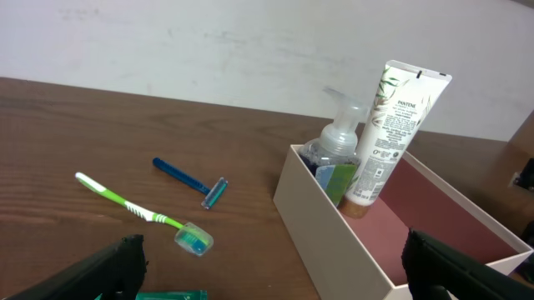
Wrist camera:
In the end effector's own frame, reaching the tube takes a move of 15.8 cm to the right, 0.6 cm up and 22.8 cm forward.
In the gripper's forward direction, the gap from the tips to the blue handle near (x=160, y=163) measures 26.3 cm.
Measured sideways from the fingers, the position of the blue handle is 15.3 cm to the left.
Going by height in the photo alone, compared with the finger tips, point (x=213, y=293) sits lower.
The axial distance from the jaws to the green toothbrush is 14.6 cm.
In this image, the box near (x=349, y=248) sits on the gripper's right.
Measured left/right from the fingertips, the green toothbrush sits 8.0 cm to the left.
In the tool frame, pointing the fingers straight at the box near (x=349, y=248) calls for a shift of 6.7 cm to the right and 10.1 cm down.
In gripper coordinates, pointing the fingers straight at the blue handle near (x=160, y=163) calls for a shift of 15.3 cm to the left and 11.1 cm down.
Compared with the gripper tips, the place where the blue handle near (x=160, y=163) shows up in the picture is higher.
